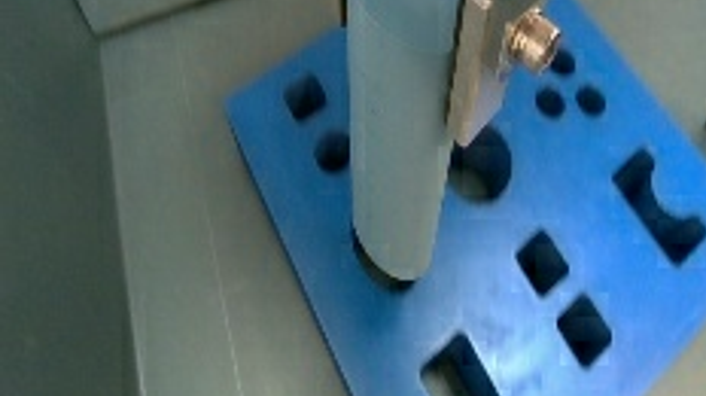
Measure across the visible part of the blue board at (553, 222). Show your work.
Real span ≈ 23.5 cm
Opposite edges: (324, 330), (699, 154)
Span in the image = √((699 − 324)² + (330 − 154)²) = 414 px
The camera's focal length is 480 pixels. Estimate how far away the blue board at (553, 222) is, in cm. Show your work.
Distance = focal length × real span / span in the image = 480 × 23.5 / 414 = 27.2 cm
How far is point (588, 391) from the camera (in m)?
0.23
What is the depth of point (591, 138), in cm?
28.8
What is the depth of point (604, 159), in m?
0.28
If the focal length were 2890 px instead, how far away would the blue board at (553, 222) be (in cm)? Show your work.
Distance = focal length × real span / span in the image = 2890 × 23.5 / 414 = 164.0 cm
